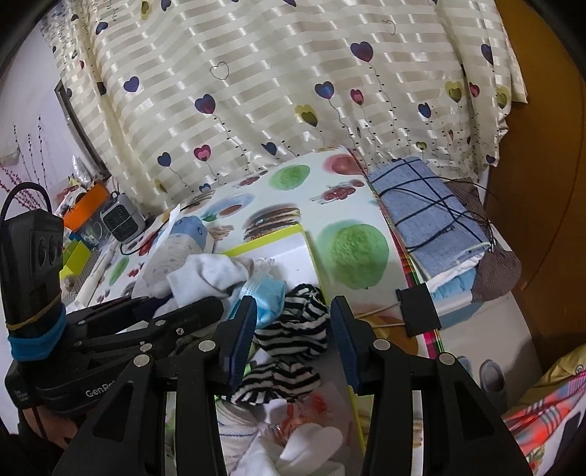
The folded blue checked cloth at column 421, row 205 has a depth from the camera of 19 in.
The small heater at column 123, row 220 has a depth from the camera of 20 in.
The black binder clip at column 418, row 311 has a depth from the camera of 7 in.
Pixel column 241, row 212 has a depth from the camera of 16 in.
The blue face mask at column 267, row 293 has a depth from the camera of 7 in.
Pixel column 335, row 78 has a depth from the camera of 17 in.
